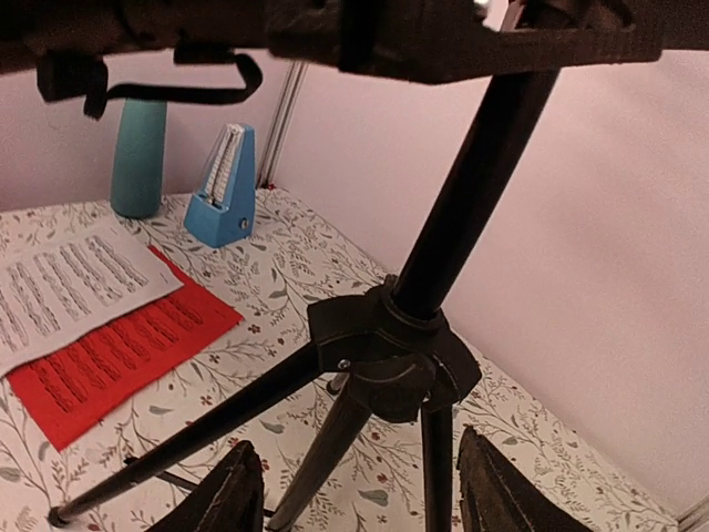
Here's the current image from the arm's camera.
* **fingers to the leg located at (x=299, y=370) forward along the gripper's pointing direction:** 4.1 cm
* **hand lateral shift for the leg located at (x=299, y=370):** 2.2 cm left
